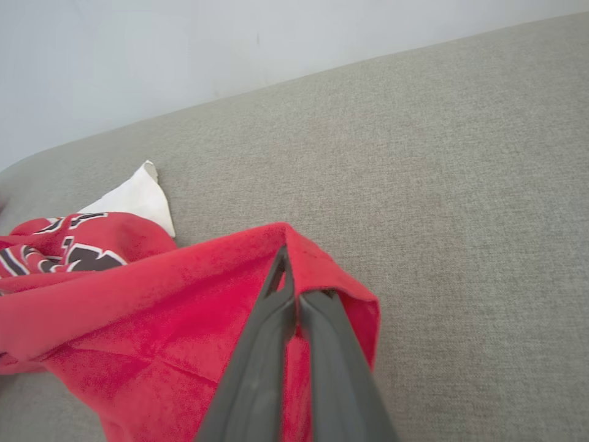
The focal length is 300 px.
Of the point at x=72, y=51 and the point at x=29, y=229, which lies nearer to the camera? Reply in plain English.
Pretty sure it's the point at x=29, y=229.

Of the point at x=472, y=75 and the point at x=170, y=401, which lies nearer to the camera? Reply in plain English.
Pretty sure it's the point at x=170, y=401.

Of the point at x=66, y=253 and the point at x=5, y=301, which lies nearer to the camera? Reply in plain English.
Pretty sure it's the point at x=5, y=301.

Tell me how far into the scene the point at x=298, y=209 sits, measured from the camera. Report lengths in metres. Reply in plain English.
It's roughly 0.214 metres from the lens.

